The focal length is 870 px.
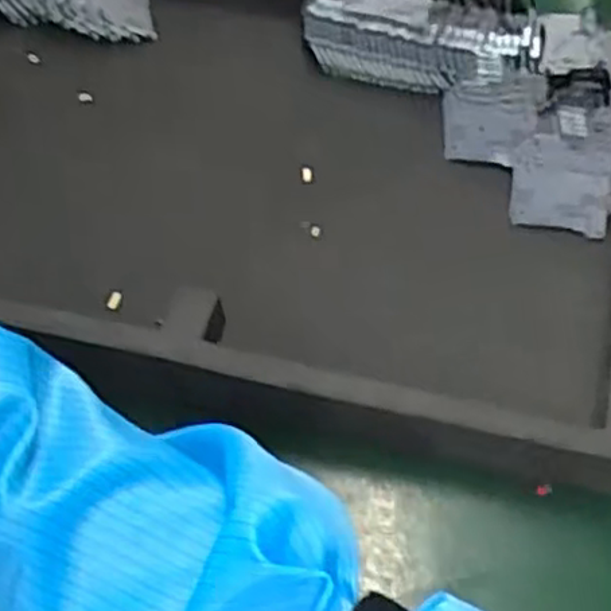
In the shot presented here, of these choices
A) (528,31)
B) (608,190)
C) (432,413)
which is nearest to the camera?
(432,413)

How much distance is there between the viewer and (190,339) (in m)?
0.41

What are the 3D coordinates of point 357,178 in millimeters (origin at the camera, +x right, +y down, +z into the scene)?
(30, -70, 492)

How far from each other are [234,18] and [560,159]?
0.23 m

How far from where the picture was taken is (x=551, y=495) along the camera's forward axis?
397 mm

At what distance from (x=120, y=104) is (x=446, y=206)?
205 mm

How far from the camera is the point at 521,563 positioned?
1.251 ft

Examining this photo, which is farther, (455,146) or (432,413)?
(455,146)

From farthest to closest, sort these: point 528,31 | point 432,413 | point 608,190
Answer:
point 528,31 > point 608,190 > point 432,413

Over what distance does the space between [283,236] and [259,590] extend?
0.23 m

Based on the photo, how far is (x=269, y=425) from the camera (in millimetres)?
412

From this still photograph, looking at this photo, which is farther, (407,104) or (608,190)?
(407,104)

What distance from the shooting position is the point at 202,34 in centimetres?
56.2

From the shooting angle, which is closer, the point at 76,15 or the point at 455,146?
the point at 455,146

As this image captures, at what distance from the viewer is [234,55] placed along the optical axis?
55.0 cm

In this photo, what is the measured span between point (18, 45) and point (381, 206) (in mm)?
249

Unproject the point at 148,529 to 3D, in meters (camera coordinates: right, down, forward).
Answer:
(-0.057, 0.083, 0.325)

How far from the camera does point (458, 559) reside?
383mm

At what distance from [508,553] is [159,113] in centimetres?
31.9

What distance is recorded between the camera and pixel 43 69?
1.823ft

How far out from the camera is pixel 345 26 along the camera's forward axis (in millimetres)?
519

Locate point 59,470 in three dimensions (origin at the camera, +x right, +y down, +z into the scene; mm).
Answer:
(-86, 59, 319)

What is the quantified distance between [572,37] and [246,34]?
7.73 inches
